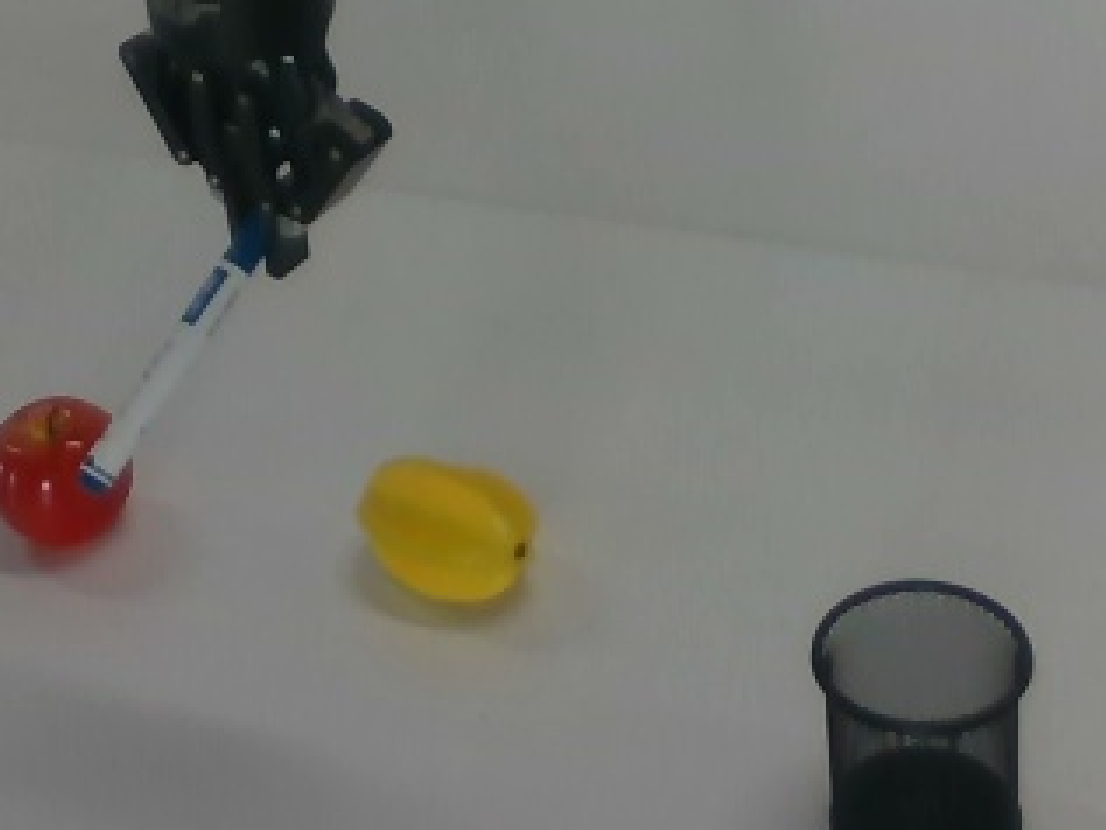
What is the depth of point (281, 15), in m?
0.811
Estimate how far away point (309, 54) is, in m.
0.831
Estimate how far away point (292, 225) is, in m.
0.898
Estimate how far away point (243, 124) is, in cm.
85.9
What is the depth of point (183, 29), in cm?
81.5
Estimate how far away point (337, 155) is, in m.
0.835
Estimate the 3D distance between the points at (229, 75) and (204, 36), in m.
0.046
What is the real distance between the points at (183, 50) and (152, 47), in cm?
7.6
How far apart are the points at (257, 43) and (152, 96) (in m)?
0.101
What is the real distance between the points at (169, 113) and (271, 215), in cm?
6.2
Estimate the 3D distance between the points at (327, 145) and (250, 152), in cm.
4.4
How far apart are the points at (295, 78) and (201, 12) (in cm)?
4.9
